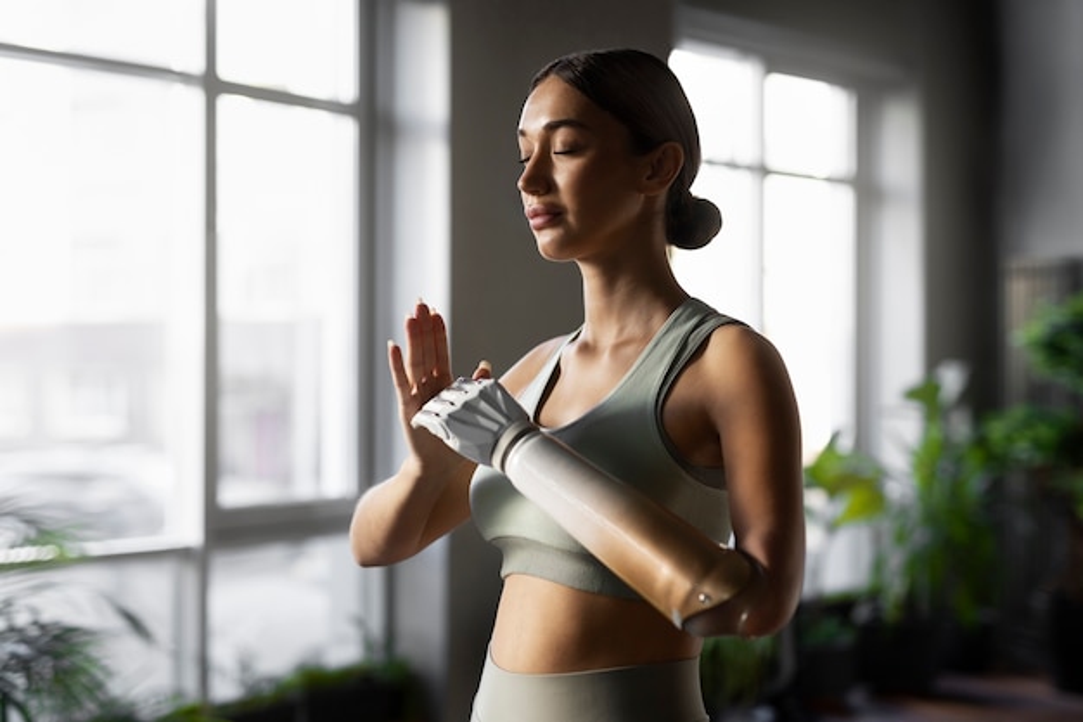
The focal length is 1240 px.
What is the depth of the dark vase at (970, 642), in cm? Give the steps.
Opposite edges: (944, 645), (996, 645)
True size ~ 24.3 cm
Size in pixels = 996 - 944 = 52 px
Depth = focal length * true size / size in pixels = 1240 * 24.3 / 52 = 579.5 cm
